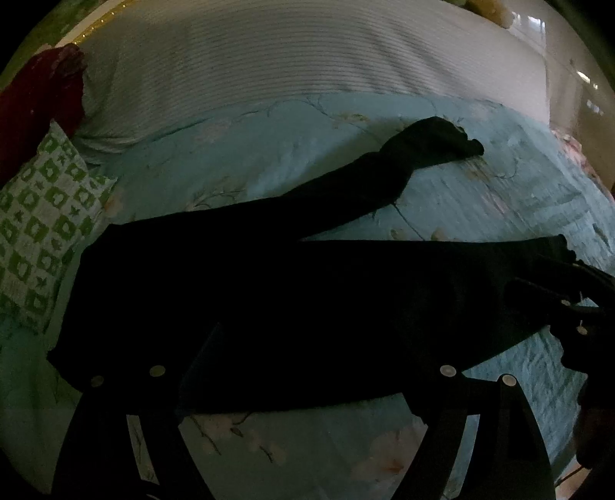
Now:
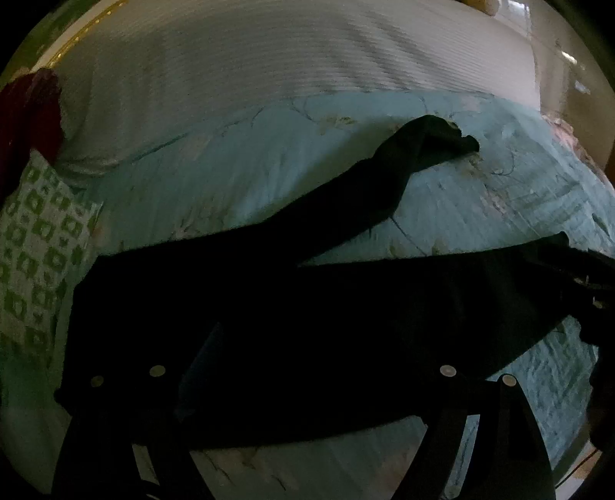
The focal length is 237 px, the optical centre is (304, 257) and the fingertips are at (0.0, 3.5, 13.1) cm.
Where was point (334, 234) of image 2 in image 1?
[339, 214]
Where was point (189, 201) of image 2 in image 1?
[203, 180]
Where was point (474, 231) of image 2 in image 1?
[474, 226]
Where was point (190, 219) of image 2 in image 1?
[203, 195]
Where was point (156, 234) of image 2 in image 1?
[169, 208]
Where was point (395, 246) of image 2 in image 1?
[397, 230]
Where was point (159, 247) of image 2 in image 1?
[167, 219]
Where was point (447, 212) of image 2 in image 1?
[448, 206]
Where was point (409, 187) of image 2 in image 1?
[413, 180]
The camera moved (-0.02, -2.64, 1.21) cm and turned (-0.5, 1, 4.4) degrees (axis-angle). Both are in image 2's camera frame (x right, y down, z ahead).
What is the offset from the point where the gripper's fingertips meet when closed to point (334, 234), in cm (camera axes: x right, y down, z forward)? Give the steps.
Same point in image 1: (339, 214)
Lens distortion: small
Without the rotation = (339, 214) rotated by (0.5, -1, -4.4) degrees = (331, 210)
Disparity in y = 210 − 234 = -24 px
Pixels from centre = 210 − 257 = -47 px
Depth = (focal length × move down − pixels from centre × move ahead) / disparity = (237 × (-2.64) − (-47) × 1.21) / (-24) = (-625.68 − (-56.87)) / (-24) = -568.81 / (-24) = 23.7 cm
Right of the camera = (x − centre x) × depth / focal length = (334 − 304) × 23.7 / 237 = 3.0 cm
Down from the camera = (y − centre y) × depth / focal length = (234 − 257) × 23.7 / 237 = -2.3 cm
Offset = (right, down, depth) − fingertips = (3.0, -2.3, 23.7) − (0.0, 3.5, 13.1) = (3.0, -5.8, 10.6) cm
Would closing now pinch that exact spot? no
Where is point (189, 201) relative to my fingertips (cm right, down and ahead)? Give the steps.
Same point in image 1: (203, 180)
Lens distortion: too large to triangulate
Depth by eye ≈ 28.6 cm
Right of the camera ≈ -15.5 cm
Down from the camera ≈ -7.5 cm
Offset = (right, down, depth) − fingertips = (-15.5, -7.5, 28.6) − (0.0, 3.5, 13.1) = (-15.5, -11.0, 15.5) cm
Would closing now pinch that exact spot? no
